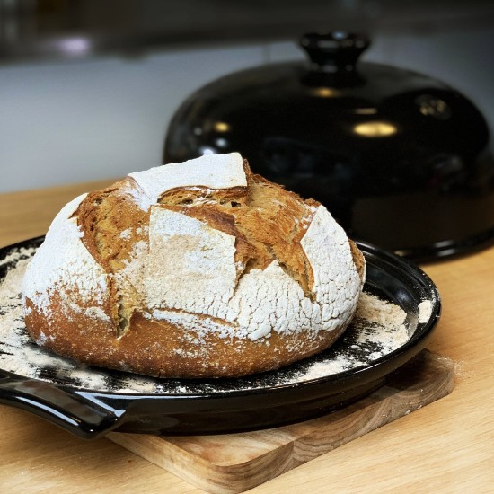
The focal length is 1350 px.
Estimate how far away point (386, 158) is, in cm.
114.6
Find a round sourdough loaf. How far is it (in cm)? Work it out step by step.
Position in the image: (193, 274)
Opposite edges: (23, 282), (363, 269)
Apparent span = √((363 - 23)² + (282 - 269)²) = 340 px
Real span ≈ 22.6 cm
Depth = focal length × real span / apparent span = 1350 × 22.6 / 340 = 89.7 cm
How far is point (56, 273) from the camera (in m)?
0.902
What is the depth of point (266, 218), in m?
0.930
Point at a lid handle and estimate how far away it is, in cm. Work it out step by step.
Position in the image: (334, 50)
Opposite edges: (300, 45), (365, 49)
Apparent span = √((365 - 300)² + (49 - 45)²) = 65 px
Real span ≈ 5.8 cm
Depth = focal length × real span / apparent span = 1350 × 5.8 / 65 = 120.5 cm
